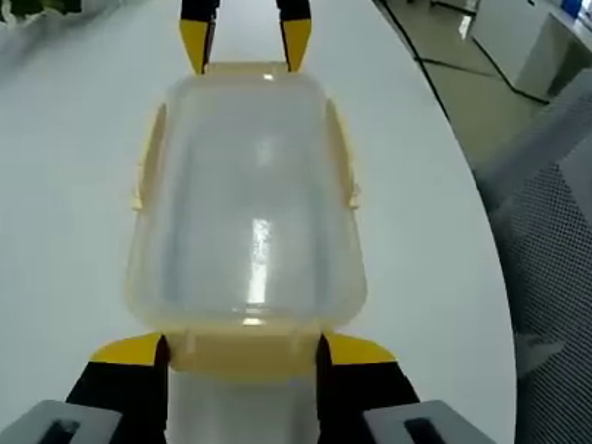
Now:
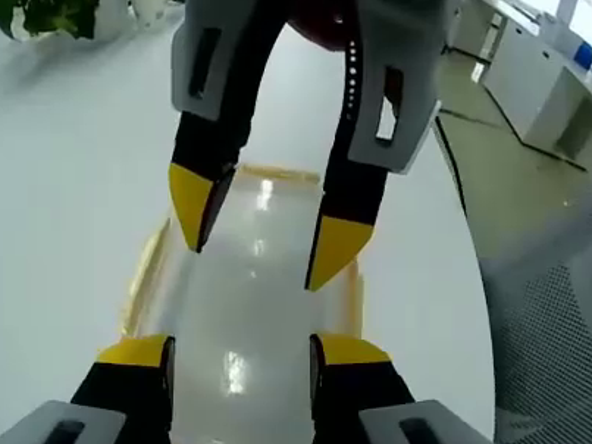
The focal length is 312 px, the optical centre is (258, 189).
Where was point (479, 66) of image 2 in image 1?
[466, 19]
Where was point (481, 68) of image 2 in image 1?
[468, 20]
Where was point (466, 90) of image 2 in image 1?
[455, 43]
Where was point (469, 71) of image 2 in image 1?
[456, 24]
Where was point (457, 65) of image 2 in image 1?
[441, 17]
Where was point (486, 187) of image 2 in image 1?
[481, 133]
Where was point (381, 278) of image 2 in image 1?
[375, 182]
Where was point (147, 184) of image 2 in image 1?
[145, 122]
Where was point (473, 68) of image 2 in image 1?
[461, 21]
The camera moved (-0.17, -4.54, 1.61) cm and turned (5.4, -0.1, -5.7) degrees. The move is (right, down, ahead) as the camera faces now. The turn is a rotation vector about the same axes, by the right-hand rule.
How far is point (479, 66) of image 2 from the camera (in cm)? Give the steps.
Same point in image 1: (466, 19)
Lens distortion: too large to triangulate
Depth by eye ≈ 237.8 cm
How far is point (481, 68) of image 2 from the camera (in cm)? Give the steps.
Same point in image 1: (468, 20)
Lens distortion: too large to triangulate
Depth by eye ≈ 234.6 cm
